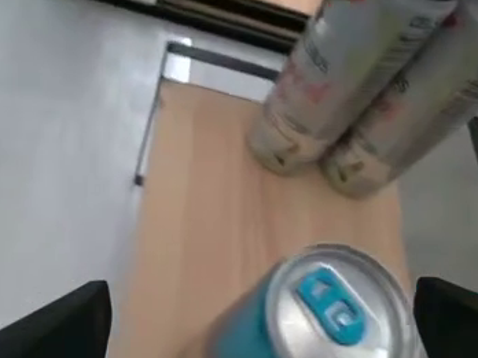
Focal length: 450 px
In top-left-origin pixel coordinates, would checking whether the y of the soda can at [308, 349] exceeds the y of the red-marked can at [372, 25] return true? yes
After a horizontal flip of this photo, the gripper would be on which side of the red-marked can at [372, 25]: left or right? right
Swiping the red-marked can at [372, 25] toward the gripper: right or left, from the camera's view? left
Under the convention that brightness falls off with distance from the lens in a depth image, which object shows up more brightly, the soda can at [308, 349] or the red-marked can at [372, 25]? the soda can
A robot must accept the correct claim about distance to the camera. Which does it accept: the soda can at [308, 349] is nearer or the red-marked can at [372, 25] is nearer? the soda can is nearer
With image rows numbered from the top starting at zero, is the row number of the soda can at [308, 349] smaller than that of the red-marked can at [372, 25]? no
